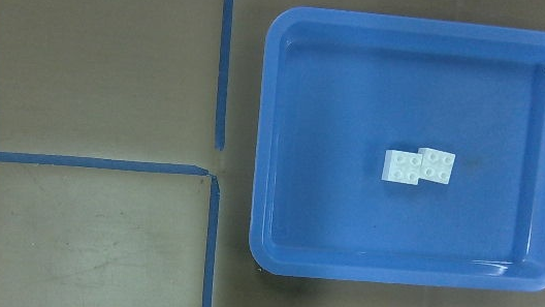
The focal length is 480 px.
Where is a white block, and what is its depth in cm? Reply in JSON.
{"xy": [402, 169], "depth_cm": 49.4}
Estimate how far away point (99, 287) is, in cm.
51.1
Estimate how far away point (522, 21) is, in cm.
50.6
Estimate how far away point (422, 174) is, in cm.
49.5
